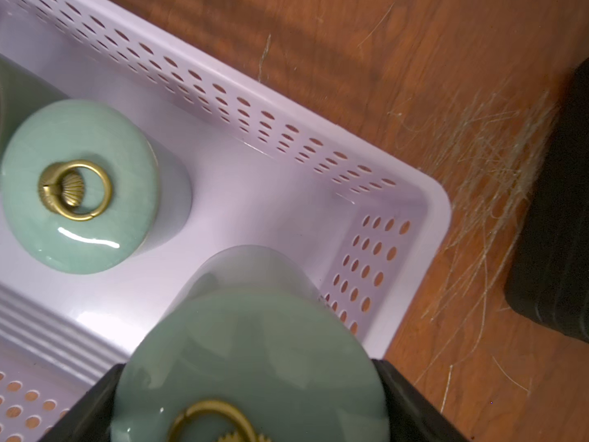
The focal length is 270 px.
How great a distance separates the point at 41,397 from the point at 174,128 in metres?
0.213

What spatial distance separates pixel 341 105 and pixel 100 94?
185 mm

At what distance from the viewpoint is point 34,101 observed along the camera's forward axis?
137 mm

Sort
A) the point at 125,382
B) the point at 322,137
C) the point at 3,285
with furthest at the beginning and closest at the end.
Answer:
the point at 3,285 > the point at 322,137 > the point at 125,382

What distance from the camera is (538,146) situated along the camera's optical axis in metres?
0.242

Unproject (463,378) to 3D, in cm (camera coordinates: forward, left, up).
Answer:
(24.4, -13.3, -11.8)

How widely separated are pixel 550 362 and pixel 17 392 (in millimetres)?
410

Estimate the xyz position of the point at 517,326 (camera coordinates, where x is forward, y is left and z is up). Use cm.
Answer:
(24.8, -17.3, -7.8)

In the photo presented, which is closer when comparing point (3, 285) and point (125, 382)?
point (125, 382)

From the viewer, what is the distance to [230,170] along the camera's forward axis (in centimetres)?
20.8

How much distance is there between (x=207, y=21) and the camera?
201 millimetres

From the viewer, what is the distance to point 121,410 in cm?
6.7

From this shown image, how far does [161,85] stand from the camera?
18.2cm

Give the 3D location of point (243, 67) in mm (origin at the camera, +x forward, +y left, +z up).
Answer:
(206, 40, 109)

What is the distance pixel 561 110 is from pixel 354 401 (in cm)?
27.5

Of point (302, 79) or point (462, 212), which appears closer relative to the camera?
point (302, 79)

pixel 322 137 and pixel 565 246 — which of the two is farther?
pixel 565 246

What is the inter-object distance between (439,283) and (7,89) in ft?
1.000

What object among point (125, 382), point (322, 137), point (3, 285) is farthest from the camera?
point (3, 285)

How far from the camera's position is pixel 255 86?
132 millimetres

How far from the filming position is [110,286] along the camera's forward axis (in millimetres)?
199

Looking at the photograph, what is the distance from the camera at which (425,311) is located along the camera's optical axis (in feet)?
0.778

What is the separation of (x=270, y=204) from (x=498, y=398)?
9.28 inches
